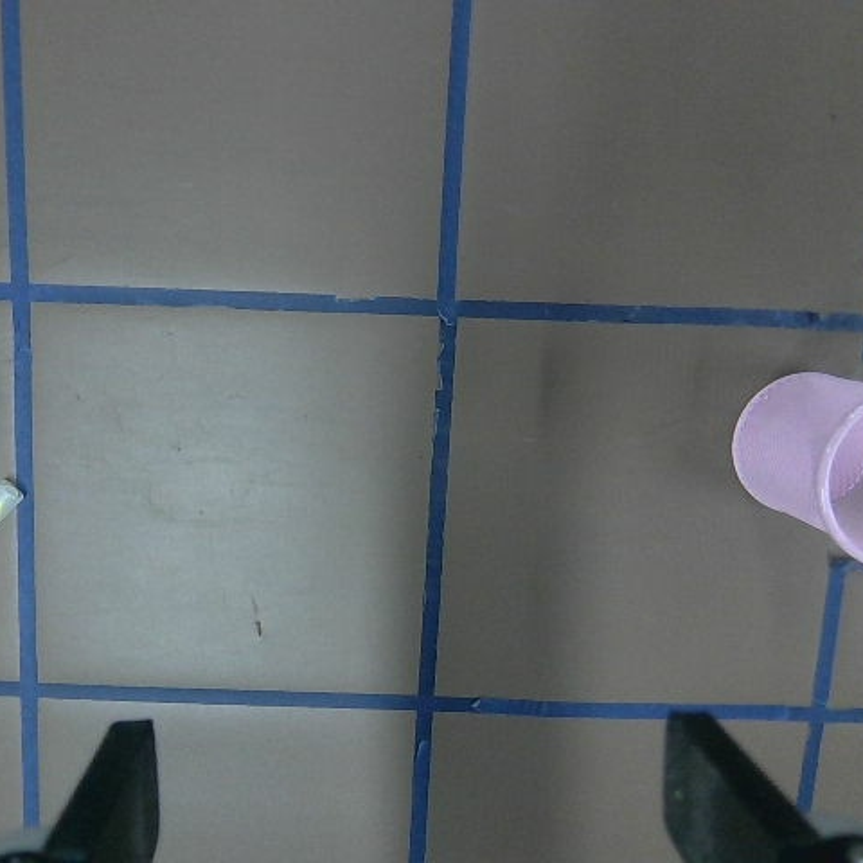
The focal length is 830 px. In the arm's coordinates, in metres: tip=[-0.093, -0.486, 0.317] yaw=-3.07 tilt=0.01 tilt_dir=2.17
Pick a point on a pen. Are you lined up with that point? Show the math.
Pen: at (6, 495)
Spot straight below the gripper: (362, 463)
Gap right in the picture ≈ -0.205 m
Gap up in the picture ≈ -0.013 m
Picture right, in the arm's axes = (cos(yaw), sin(yaw)) = (cos(-3.07), sin(-3.07)) = (-0.997, -0.072)
Picture up, in the arm's axes = (-sin(yaw), cos(yaw)) = (0.072, -0.997)
Move = gap right × picture right + gap up × picture up = -0.205 × (-0.997, -0.072) + (-0.013) × (0.072, -0.997) = (0.203, 0.028) m
New position = tip + move = (-0.093, -0.486) + (0.203, 0.028) = (0.110, -0.458) m
Length of the move = √(0.203² + 0.028²) = 0.205 m
Lined up (within 0.02 m)? 0.205 ≥ 0.02, so no
